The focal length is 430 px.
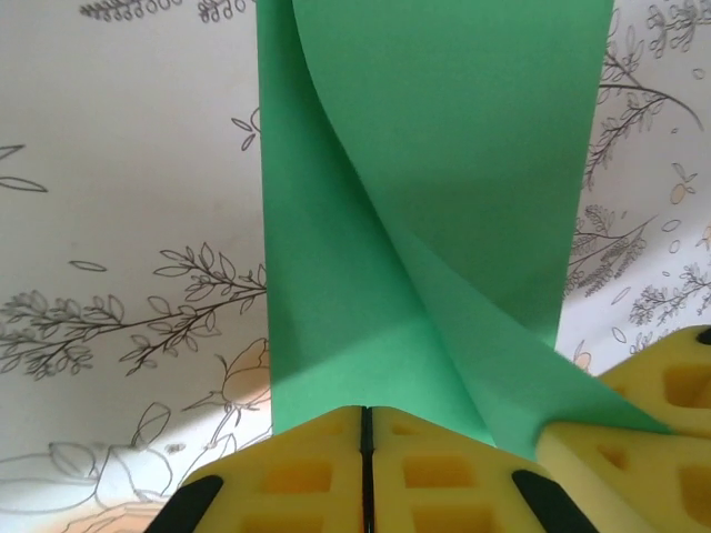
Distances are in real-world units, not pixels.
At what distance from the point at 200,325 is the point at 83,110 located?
0.046 metres

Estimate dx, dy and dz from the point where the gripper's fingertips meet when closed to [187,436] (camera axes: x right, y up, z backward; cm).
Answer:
(-4.2, -0.5, -0.6)

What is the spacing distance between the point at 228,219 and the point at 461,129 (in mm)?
61

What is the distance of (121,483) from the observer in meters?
0.096

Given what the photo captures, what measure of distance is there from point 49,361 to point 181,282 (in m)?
0.028

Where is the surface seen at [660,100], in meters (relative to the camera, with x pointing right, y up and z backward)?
(0.100, 0.055, -0.142)

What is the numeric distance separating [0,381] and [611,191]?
171 millimetres

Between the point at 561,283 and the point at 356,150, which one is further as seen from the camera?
the point at 561,283

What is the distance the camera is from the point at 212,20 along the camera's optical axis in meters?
0.078

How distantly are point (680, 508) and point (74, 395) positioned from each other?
111 millimetres

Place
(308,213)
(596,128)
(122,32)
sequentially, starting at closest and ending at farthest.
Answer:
1. (122,32)
2. (308,213)
3. (596,128)

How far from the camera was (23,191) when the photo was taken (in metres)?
0.073

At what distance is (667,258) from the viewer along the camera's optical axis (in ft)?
0.566

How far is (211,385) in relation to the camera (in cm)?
9.9

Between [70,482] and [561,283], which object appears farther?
[561,283]

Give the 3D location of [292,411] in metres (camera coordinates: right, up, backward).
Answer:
(-0.017, -0.037, -0.110)

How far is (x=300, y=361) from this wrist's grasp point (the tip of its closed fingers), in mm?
24

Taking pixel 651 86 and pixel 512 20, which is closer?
pixel 512 20

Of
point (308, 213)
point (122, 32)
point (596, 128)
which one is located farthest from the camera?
point (596, 128)

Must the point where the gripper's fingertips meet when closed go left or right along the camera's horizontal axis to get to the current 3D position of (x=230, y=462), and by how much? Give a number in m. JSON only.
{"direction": "left", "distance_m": 0.022}

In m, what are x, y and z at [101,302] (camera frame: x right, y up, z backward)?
(-0.050, -0.007, -0.083)

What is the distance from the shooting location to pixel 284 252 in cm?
9.7

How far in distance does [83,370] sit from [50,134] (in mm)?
45

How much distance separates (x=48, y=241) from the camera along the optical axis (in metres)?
0.076

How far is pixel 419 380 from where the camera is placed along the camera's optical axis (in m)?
0.124

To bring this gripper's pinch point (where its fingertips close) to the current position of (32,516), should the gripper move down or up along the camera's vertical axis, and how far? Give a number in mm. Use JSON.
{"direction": "down", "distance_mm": 17}

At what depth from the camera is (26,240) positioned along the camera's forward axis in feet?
0.246
